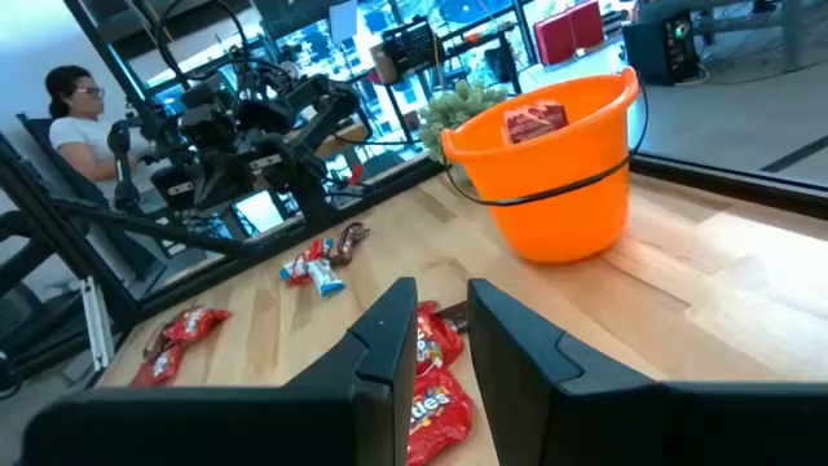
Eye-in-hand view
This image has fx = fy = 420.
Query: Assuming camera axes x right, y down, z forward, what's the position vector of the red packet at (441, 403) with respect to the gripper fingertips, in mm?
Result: (10, 103, 186)
